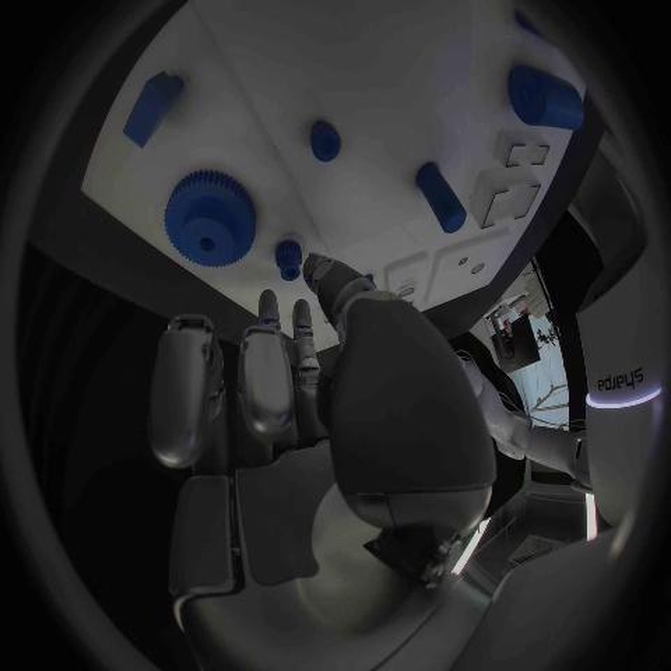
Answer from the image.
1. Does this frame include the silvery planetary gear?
No
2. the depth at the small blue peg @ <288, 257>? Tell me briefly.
About 0.138 m.
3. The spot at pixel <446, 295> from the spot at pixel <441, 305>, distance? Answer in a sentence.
I get 0.048 m.
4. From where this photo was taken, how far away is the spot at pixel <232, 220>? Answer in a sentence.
I'd estimate 0.098 m.
